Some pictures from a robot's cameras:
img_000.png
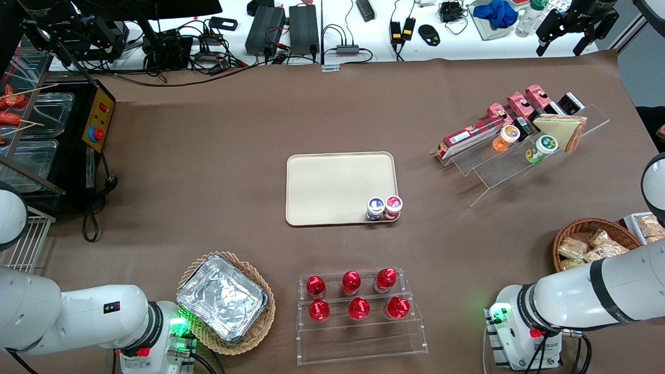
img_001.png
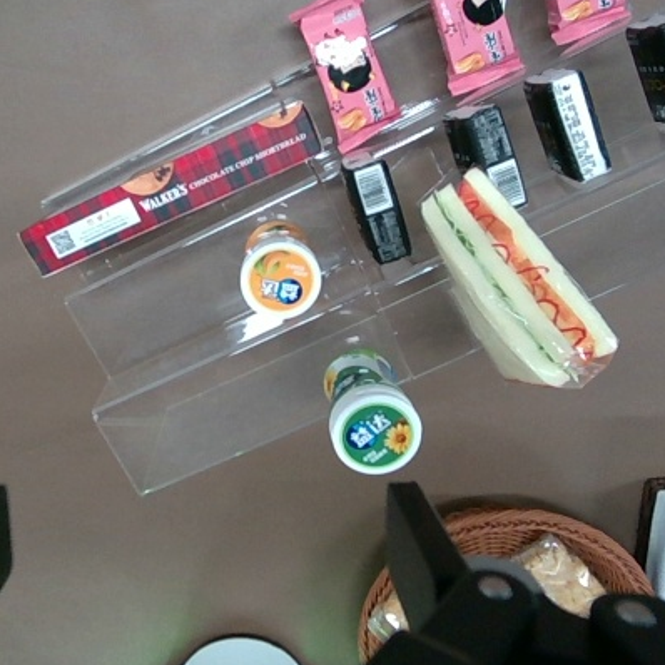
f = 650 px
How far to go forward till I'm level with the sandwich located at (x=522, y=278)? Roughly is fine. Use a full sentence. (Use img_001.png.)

Counting only the direction the gripper points, the sandwich located at (x=522, y=278) is ahead of the jaw tips by 24 cm.

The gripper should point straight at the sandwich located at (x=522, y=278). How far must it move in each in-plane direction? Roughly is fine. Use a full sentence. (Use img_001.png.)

In its own frame, the gripper should go toward the sandwich located at (x=522, y=278) by 18 cm right and 2 cm up.

